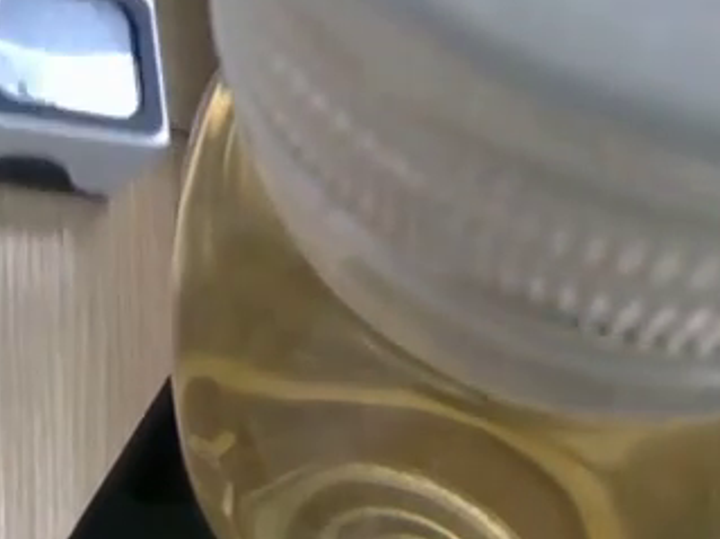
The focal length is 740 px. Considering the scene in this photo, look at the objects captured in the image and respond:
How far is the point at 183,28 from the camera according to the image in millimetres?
516

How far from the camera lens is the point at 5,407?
35.5cm

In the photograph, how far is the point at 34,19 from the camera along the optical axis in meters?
0.36

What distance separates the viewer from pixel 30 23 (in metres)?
0.36

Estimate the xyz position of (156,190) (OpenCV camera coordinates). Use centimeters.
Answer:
(-12.3, -4.7, 46.0)

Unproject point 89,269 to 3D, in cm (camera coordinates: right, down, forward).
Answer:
(-14.7, 0.1, 41.1)

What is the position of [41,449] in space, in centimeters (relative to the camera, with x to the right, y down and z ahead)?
(-15.4, 8.8, 36.1)

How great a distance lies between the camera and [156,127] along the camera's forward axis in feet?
1.26

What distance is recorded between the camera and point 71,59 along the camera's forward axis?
36.6cm

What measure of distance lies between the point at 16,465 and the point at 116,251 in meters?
0.13

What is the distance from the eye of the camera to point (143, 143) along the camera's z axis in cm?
38.3

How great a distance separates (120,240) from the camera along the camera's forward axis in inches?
16.95

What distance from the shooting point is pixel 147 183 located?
45.6 centimetres
